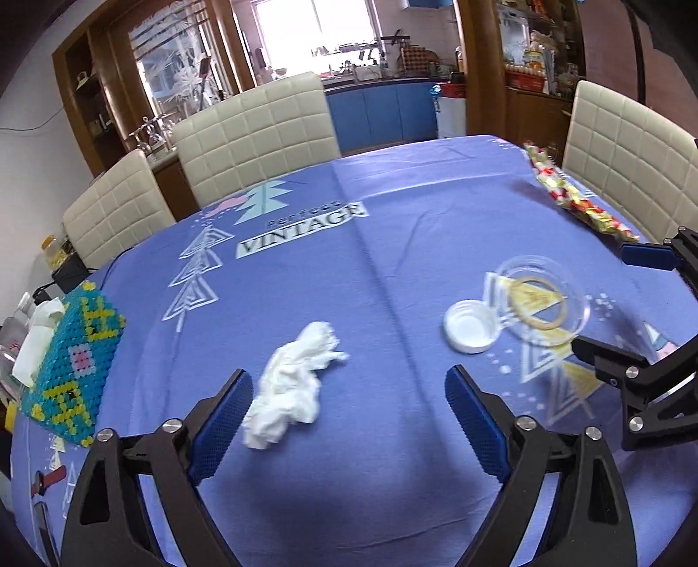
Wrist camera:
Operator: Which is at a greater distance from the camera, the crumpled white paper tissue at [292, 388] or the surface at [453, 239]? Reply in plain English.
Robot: Between the crumpled white paper tissue at [292, 388] and the surface at [453, 239], the more distant from the lens is the surface at [453, 239].
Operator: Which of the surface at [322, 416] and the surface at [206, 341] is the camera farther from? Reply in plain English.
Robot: Between the surface at [322, 416] and the surface at [206, 341], the object deeper in the scene is the surface at [206, 341].
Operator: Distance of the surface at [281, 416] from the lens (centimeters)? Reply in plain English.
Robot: From the lens, the surface at [281, 416] is about 12 cm away.
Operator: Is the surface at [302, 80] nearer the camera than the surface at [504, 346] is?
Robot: no
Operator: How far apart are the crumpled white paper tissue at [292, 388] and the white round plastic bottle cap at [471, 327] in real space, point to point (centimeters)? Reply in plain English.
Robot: The crumpled white paper tissue at [292, 388] and the white round plastic bottle cap at [471, 327] are 13 cm apart.
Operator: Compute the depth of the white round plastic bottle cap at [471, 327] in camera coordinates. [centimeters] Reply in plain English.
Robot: Looking through the camera, the white round plastic bottle cap at [471, 327] is about 18 cm away.
